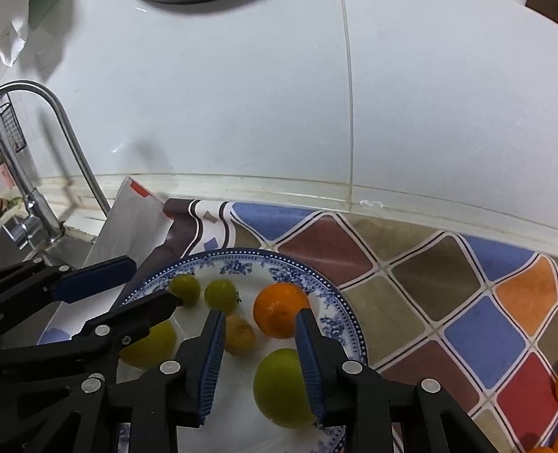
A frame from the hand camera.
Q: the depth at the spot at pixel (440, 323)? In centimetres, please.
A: approximately 18.0 cm
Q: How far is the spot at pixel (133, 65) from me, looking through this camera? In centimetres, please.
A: approximately 21.6 cm
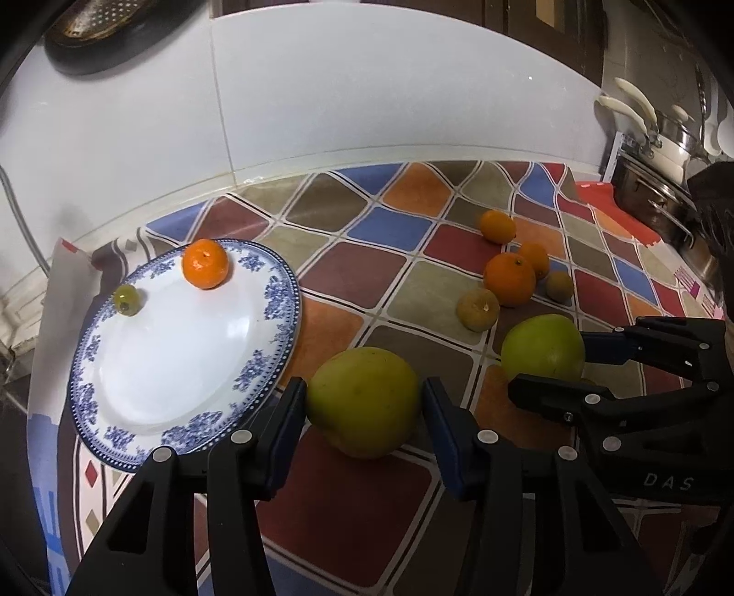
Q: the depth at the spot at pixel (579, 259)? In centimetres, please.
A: approximately 24.3 cm
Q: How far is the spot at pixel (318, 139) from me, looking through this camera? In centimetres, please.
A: approximately 26.4 cm
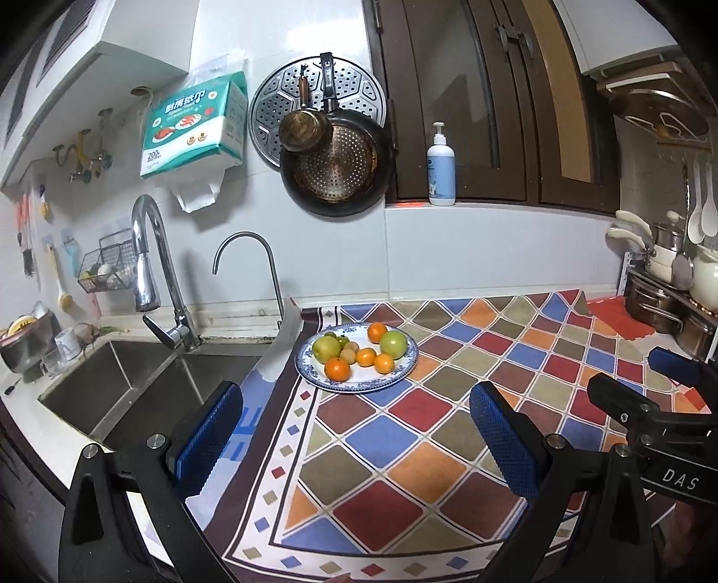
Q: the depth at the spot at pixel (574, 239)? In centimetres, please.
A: approximately 52.3 cm
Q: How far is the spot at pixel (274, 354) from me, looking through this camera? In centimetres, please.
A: approximately 48.9 cm
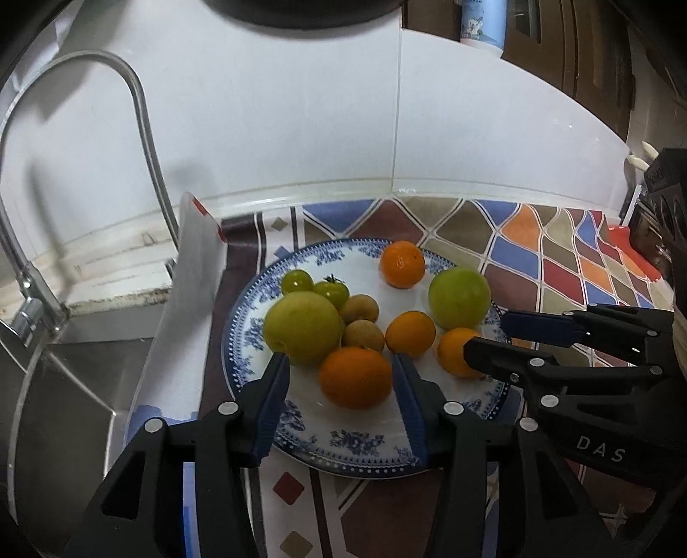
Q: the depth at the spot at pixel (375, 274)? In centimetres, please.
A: approximately 24.0 cm
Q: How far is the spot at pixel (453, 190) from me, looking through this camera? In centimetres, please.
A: approximately 30.1 cm
